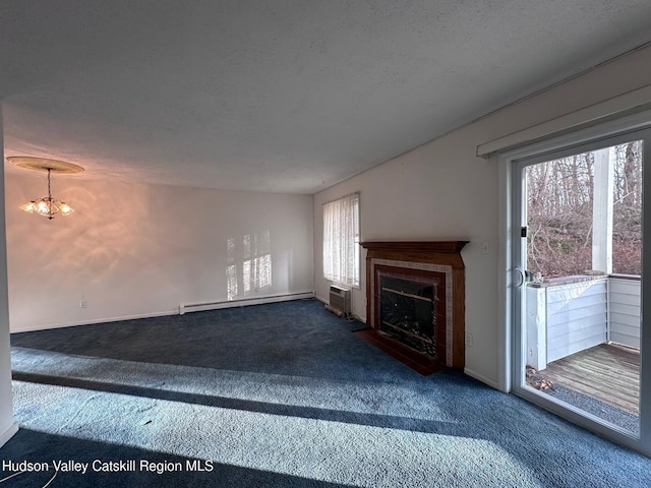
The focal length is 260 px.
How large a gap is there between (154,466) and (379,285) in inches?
115

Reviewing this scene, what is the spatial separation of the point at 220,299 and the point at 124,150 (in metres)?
3.05

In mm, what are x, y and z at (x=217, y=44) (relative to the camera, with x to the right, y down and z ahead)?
(-566, -1044, 1352)

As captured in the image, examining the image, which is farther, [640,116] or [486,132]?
[486,132]

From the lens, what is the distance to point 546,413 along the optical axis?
1.94 meters

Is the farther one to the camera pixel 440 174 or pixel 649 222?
pixel 440 174

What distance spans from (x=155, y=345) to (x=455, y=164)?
13.6ft

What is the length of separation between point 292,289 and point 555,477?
4.76 meters

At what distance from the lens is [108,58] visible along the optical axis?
1.43m

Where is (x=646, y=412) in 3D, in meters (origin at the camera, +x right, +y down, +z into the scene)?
(1.90, 1.00, 1.54)

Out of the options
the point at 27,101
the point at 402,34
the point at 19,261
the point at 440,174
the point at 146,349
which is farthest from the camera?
the point at 19,261

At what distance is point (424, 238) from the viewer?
296cm

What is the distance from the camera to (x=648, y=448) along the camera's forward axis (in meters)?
1.53

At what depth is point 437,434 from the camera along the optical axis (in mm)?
1752

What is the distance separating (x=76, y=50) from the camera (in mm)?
1365

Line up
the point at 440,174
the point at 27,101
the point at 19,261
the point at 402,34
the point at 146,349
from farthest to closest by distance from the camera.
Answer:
the point at 19,261
the point at 146,349
the point at 440,174
the point at 27,101
the point at 402,34

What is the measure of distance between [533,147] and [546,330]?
4.79ft

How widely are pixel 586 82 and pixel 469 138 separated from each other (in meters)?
0.83

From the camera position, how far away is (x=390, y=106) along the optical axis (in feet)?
6.72

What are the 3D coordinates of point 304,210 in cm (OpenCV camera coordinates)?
(-47, -74, 582)

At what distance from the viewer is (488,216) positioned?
2281mm

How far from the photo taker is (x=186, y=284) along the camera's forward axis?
15.9ft

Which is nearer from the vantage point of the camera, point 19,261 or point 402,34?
point 402,34
